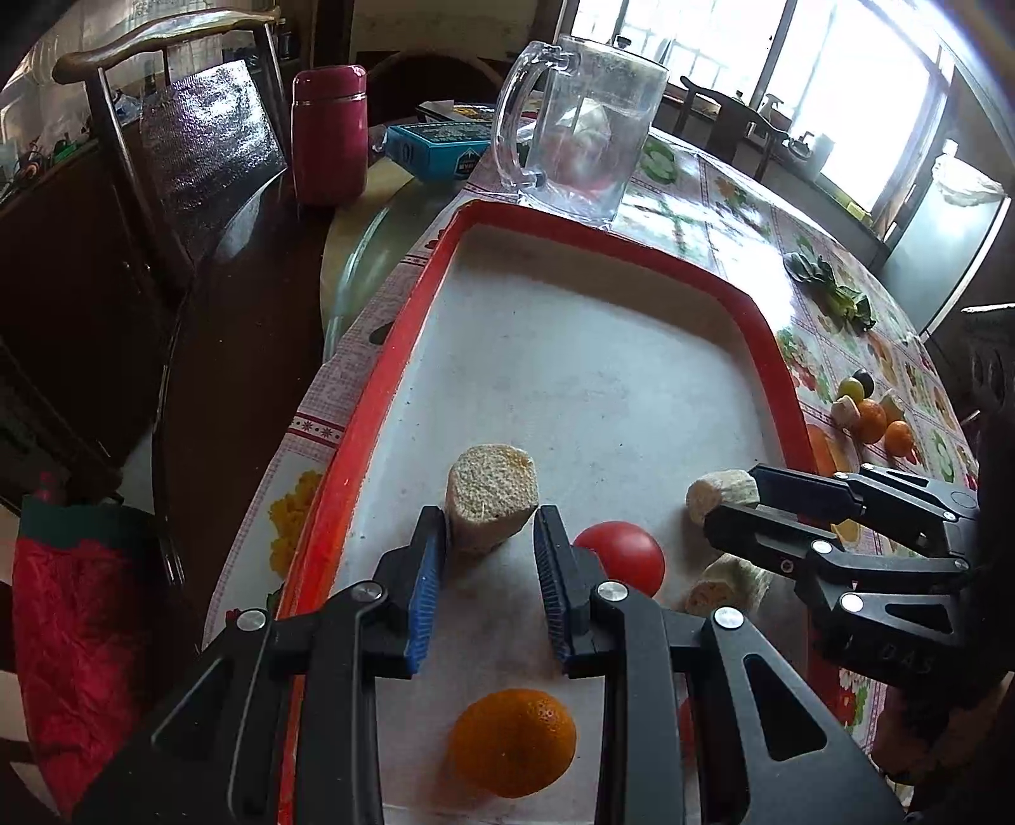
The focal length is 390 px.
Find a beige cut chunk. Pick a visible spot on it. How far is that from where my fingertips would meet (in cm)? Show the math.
Where the fingertips would meet: at (487, 518), depth ~ 13.1 cm
Beige cut chunk: at (492, 495), depth ~ 10.9 cm
Ahead = object depth - fingertip depth = 10.9 - 13.1 = -2.2 cm
Right of the fingertips ~ 0.1 cm
Down from the fingertips ~ -1.2 cm
Straight-line distance = sqrt(ahead**2 + right**2 + down**2) = sqrt((-2.2)**2 + 0.1**2 + (-1.2)**2) = 2.5 cm
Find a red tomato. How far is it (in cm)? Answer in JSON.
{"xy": [625, 556], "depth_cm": 10.9}
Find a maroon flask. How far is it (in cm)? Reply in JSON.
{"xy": [328, 134], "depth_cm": 24.3}
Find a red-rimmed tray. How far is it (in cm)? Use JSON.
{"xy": [771, 356], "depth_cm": 19.4}
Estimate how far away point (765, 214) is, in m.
0.367
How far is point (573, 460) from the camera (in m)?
0.156
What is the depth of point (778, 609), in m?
0.127
